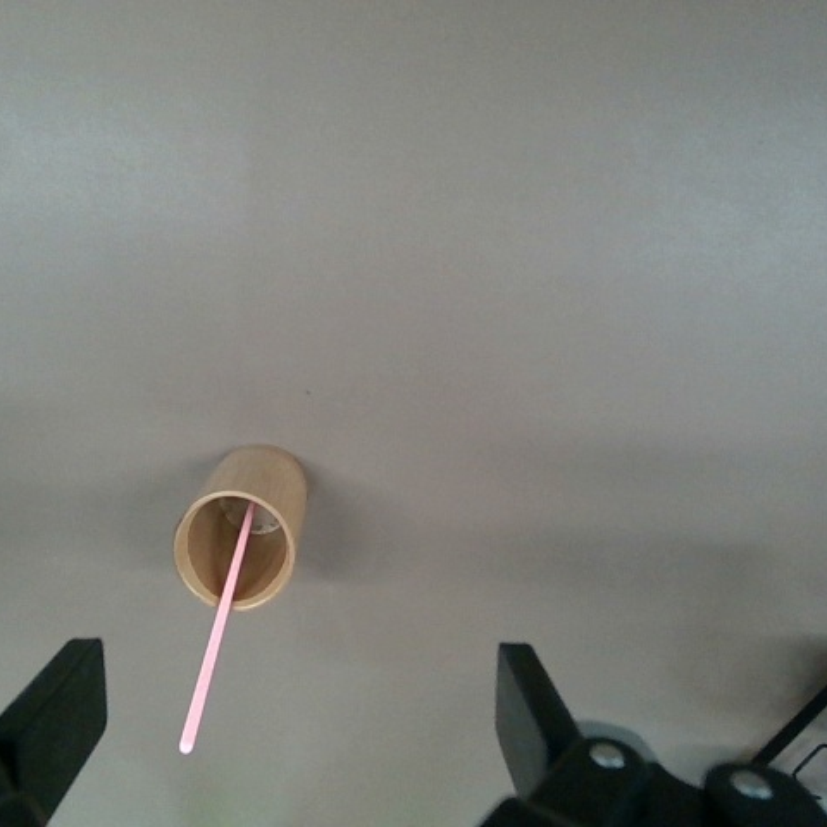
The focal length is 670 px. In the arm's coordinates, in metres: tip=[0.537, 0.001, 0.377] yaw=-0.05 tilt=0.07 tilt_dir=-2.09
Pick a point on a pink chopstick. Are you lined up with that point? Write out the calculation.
Pink chopstick: at (188, 736)
Where the gripper would land: (348, 406)
Error right in the image ≈ -0.085 m
Error up in the image ≈ -0.150 m
Image right, in the arm's axes = (cos(yaw), sin(yaw)) = (cos(-0.05), sin(-0.05)) = (0.999, -0.050)
Image up, in the arm's axes = (-sin(yaw), cos(yaw)) = (0.050, 0.999)
Move = error right × image right + error up × image up = -0.085 × (0.999, -0.050) + (-0.150) × (0.050, 0.999) = (-0.092, -0.146) m
Target = tip + move = (0.537, 0.001) + (-0.092, -0.146) = (0.445, -0.145) m
Length of the move = √((-0.092)² + (-0.146)²) = 0.173 m
Lined up (within 0.02 m)? 0.173 ≥ 0.02, so no
